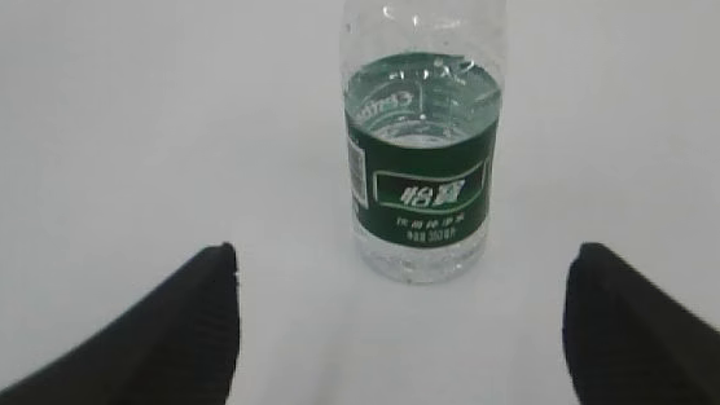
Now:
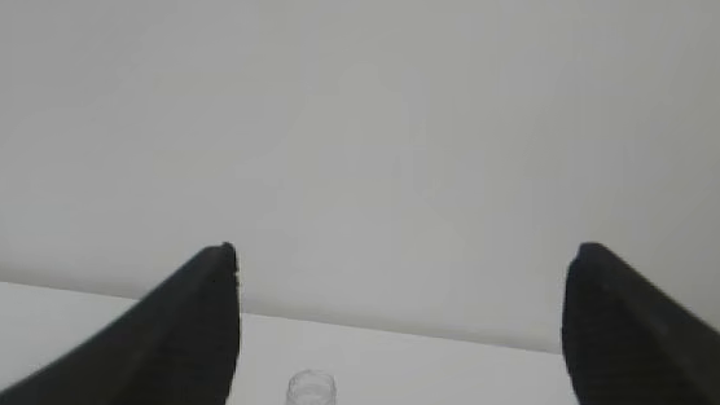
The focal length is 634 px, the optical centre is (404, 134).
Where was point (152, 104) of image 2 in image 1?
out of view
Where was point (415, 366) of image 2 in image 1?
[555, 30]
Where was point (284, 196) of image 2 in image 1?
out of view
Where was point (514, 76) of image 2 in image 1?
out of view
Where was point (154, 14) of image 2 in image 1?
out of view
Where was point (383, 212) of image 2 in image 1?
out of view
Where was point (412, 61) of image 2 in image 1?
out of view
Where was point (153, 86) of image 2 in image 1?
out of view
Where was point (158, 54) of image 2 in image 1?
out of view
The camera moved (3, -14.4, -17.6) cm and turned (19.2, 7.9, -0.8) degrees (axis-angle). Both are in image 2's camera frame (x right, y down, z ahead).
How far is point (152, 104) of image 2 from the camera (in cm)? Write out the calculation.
Same point in image 1: out of view, so can't triangulate
Estimated depth ≈ 56.5 cm
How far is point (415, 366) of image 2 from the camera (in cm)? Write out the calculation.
Same point in image 1: (555, 30)
Lens distortion: small
Corrected for the turn = (555, 30) rotated by (-19.2, -7.9, 0.8) degrees = (464, 246)
Parallax in y = 246 - 366 = -120 px
Pixels from centre = 246 - 134 = 112 px
Depth = (focal length × move down - pixels from centre × move ahead) / parallax = (634 × (-14.4) - 112 × (-17.6)) / (-120) = (-9129.6 - (-1971.2)) / (-120) = -7158.4 / (-120) = 59.7 cm
